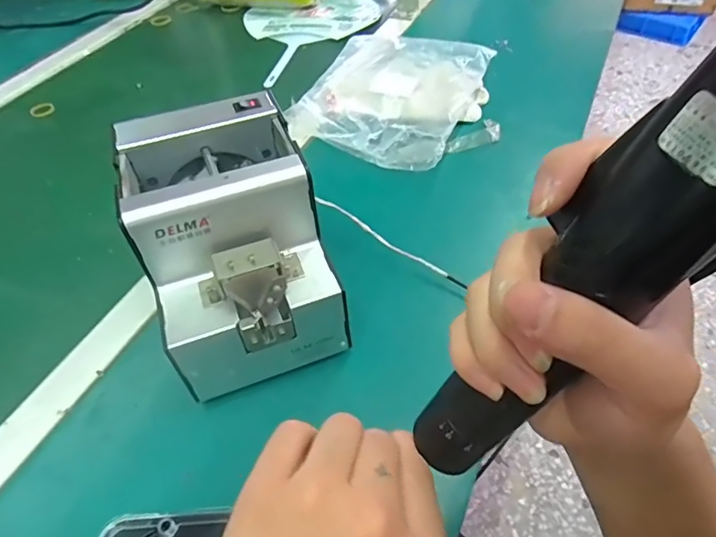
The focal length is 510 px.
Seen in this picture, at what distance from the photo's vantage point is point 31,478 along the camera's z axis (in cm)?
36.0

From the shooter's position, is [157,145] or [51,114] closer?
[157,145]

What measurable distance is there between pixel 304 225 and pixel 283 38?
1.907 ft

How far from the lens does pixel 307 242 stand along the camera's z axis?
15.17 inches

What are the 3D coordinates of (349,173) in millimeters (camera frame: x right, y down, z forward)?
(-11, -120, 638)

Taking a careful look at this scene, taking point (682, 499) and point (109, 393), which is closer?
point (682, 499)

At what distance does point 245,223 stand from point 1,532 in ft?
0.84

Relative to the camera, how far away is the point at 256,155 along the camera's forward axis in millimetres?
419

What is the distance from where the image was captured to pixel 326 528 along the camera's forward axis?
0.17 m

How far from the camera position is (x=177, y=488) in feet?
1.18

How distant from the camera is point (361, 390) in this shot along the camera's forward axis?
0.41 m

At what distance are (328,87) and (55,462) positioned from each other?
20.12 inches

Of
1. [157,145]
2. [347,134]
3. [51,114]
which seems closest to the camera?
[157,145]

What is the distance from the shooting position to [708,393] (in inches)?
46.50

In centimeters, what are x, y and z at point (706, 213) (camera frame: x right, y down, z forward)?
(9.7, -1.5, 13.8)

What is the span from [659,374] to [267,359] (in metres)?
0.28

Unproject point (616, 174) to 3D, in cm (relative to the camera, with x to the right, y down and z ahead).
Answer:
(7.9, -2.9, 15.2)

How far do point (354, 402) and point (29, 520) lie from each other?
23.2 centimetres

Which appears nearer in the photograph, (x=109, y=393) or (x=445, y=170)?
(x=109, y=393)

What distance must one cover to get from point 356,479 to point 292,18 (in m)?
0.86

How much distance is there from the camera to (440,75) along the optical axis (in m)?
0.65

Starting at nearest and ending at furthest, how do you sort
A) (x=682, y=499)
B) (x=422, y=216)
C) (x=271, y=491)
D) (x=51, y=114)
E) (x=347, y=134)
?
1. (x=271, y=491)
2. (x=682, y=499)
3. (x=347, y=134)
4. (x=422, y=216)
5. (x=51, y=114)

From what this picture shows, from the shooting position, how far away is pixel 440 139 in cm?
55.7
